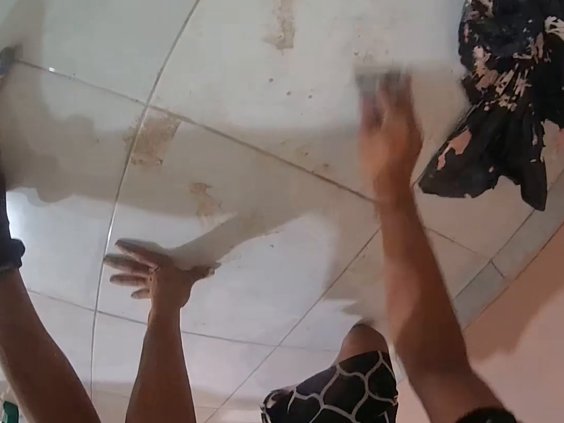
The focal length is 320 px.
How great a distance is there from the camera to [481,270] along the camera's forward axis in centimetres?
67.7

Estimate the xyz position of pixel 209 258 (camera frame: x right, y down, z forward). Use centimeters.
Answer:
(-11.4, 7.1, 48.7)

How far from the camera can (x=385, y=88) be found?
358 millimetres

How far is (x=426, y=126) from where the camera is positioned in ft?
1.410

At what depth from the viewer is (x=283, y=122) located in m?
0.388

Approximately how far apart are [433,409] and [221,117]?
396 mm

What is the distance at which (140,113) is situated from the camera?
0.342 meters

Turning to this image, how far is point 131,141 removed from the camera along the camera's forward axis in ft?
1.177

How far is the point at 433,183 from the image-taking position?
48.6 cm

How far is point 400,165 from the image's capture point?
322mm

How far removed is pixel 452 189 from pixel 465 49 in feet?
0.793

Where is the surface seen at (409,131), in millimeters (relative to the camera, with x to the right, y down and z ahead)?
(139, -89, 325)

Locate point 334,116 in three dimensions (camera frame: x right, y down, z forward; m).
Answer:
(0.066, -0.122, 0.395)

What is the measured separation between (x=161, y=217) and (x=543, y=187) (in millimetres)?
630

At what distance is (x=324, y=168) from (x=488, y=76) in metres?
0.301

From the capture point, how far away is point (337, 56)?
1.138ft
